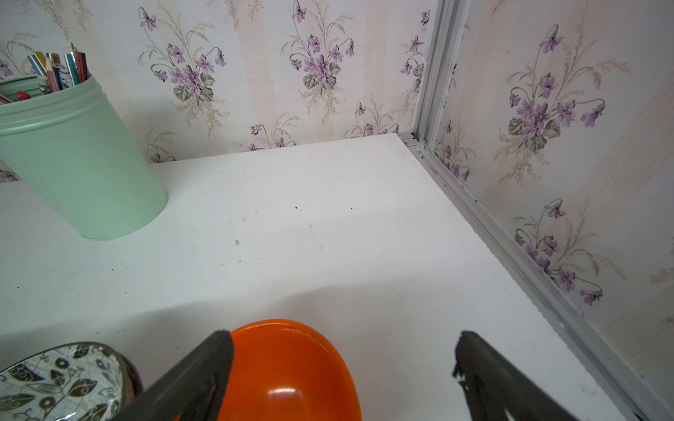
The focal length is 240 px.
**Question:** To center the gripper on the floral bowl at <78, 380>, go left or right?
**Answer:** left

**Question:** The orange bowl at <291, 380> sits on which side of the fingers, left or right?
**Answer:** left

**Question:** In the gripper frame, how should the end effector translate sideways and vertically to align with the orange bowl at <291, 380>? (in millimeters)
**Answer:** left: 34 mm, down: 86 mm

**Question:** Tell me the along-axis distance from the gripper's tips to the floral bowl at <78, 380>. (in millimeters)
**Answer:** ~28 mm

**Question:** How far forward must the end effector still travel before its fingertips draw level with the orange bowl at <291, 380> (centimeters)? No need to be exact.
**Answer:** ~4 cm

